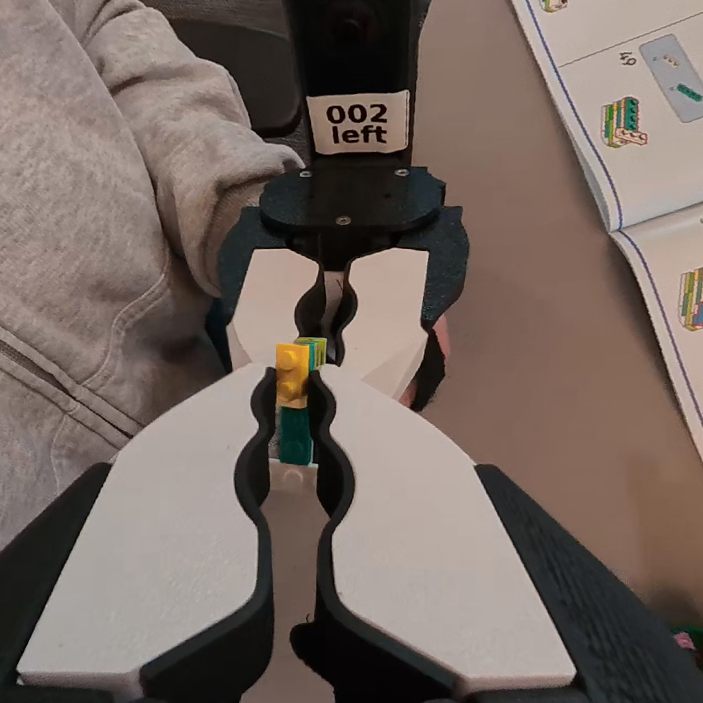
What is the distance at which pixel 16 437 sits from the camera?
0.735ft

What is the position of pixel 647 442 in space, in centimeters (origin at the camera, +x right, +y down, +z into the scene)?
(13.8, 4.5, 28.3)

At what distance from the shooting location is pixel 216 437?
99mm

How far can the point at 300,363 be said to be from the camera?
0.14 metres

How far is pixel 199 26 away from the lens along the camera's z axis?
1.310 feet

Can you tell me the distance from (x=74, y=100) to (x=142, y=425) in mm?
157

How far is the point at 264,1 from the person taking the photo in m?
1.28

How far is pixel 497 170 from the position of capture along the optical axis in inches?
12.96

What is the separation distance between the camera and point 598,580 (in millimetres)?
76

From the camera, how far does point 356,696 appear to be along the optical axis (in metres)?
0.07

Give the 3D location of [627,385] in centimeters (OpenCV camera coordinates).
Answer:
(13.1, 1.8, 29.1)

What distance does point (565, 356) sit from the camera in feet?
0.98

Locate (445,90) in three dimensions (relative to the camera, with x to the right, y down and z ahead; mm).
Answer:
(50, -145, 347)

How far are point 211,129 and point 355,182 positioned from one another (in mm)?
103
